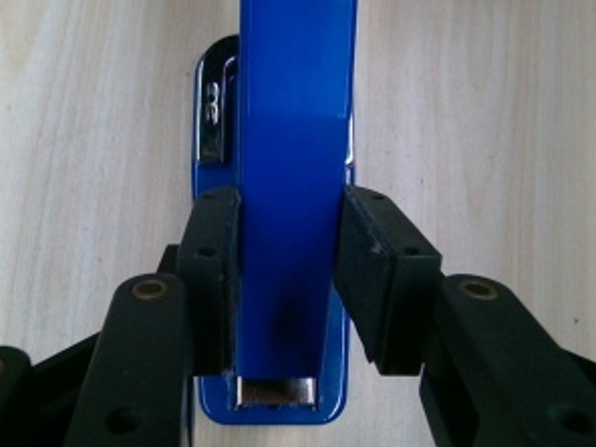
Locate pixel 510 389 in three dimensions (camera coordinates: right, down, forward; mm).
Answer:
(26, 20, 55)

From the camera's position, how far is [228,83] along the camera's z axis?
144 millimetres

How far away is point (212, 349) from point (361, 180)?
10.3cm

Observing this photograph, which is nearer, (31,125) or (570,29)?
(31,125)

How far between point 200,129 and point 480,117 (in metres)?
0.107

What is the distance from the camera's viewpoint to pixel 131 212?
153mm

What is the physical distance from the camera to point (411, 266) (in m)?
0.075

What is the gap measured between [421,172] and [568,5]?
95 millimetres

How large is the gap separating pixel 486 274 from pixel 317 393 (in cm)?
8.1

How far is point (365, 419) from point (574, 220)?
4.22 inches

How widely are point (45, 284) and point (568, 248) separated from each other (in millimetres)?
190

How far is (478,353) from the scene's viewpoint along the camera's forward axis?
0.061m

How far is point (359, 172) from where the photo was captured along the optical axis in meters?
0.165

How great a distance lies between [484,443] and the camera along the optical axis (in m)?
0.059

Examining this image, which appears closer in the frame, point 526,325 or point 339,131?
point 526,325

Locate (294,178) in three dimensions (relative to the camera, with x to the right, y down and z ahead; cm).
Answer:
(-0.1, -1.0, 9.7)

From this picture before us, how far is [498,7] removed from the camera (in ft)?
0.596

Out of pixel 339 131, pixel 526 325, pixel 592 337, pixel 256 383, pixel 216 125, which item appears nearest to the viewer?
pixel 526 325

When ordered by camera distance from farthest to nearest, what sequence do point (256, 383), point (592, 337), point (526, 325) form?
1. point (592, 337)
2. point (256, 383)
3. point (526, 325)

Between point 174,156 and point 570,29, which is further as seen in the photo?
point 570,29

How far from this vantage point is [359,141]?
16.6cm

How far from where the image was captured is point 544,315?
16.5 centimetres

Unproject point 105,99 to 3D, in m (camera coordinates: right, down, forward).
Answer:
(-0.072, -0.046, 0.157)
